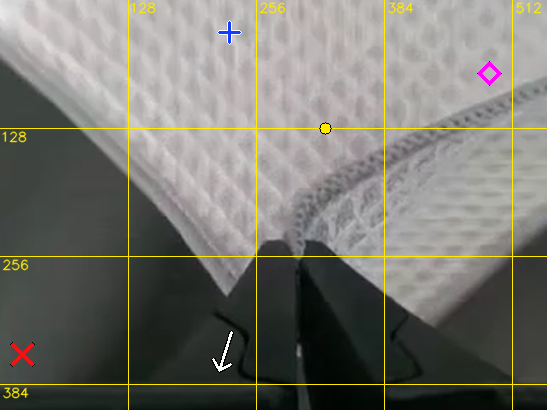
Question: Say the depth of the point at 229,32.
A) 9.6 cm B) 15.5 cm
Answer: B)

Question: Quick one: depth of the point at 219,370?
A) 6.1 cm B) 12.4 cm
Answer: A)

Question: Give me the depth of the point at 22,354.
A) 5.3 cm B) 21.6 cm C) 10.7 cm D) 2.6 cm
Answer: B)

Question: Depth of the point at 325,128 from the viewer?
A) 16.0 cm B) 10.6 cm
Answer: A)

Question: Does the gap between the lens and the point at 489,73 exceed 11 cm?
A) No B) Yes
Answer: B)

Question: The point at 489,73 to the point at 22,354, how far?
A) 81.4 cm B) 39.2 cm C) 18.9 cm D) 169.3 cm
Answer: C)

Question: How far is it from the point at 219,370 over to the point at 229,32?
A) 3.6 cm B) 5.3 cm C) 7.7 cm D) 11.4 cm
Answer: D)

